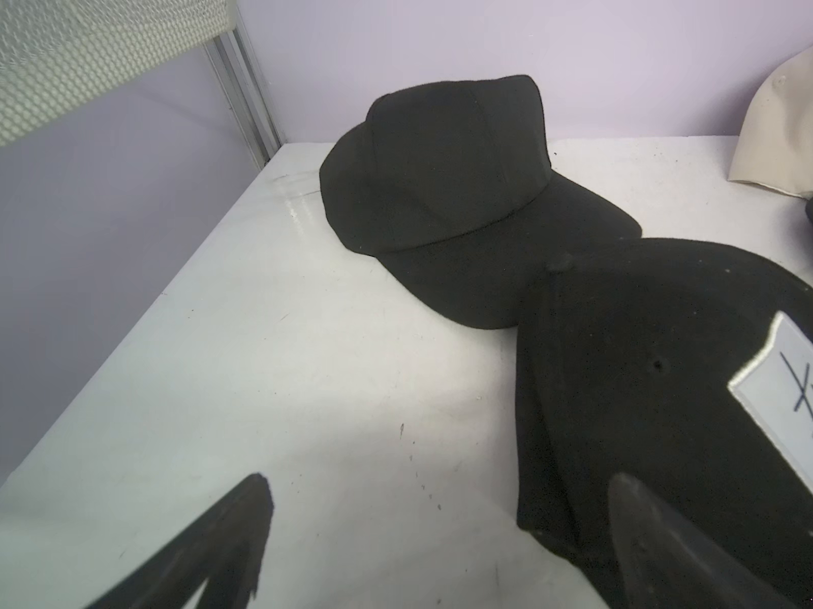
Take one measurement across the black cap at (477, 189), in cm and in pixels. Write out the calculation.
Real span ≈ 15.9 cm
Opposite edges: (380, 261), (545, 140)
Span in the image = √((545 - 380)² + (261 - 140)²) = 205 px
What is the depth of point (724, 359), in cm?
12.7
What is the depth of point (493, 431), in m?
0.177
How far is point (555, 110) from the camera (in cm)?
37.6
